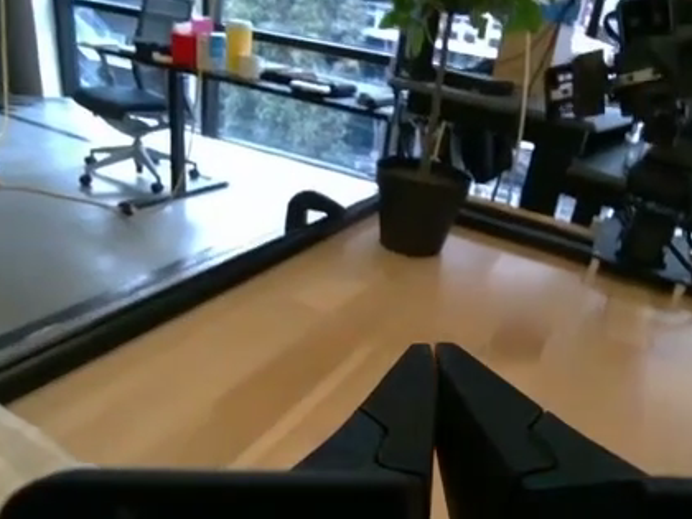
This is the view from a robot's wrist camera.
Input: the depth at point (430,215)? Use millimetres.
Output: Roughly 634 mm from the viewpoint.
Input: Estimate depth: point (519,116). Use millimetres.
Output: I'd estimate 1020 mm.
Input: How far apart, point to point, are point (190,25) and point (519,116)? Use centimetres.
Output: I get 196.4 cm.
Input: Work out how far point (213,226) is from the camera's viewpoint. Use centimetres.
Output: It's roughly 297.3 cm from the lens.
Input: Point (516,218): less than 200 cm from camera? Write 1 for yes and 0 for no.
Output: 1
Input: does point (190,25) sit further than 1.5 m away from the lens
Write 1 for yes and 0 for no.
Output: 1
